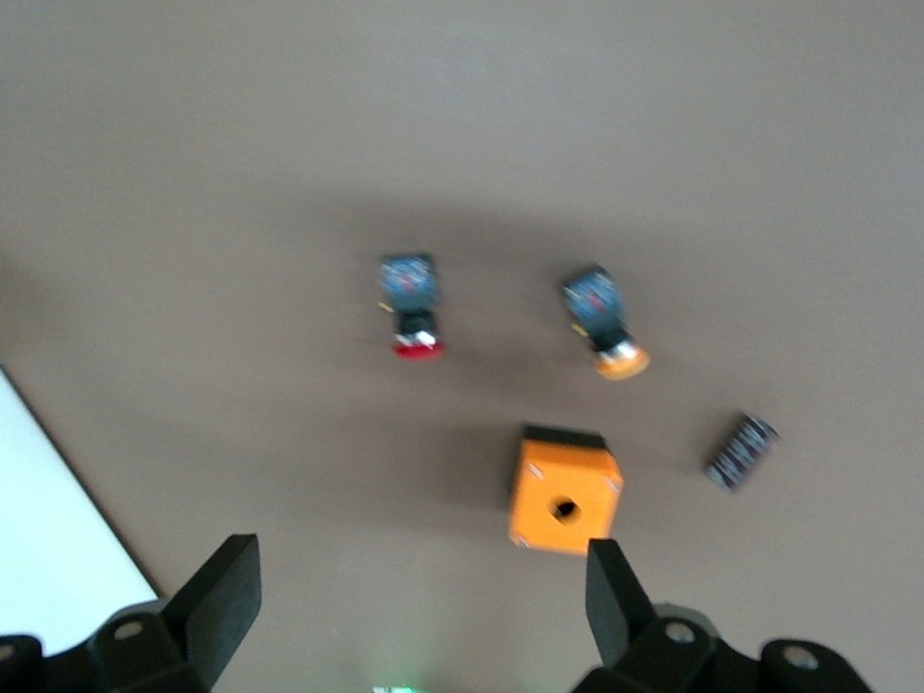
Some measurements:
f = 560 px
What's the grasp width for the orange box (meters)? 0.080 metres
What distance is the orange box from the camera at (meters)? 0.430 metres
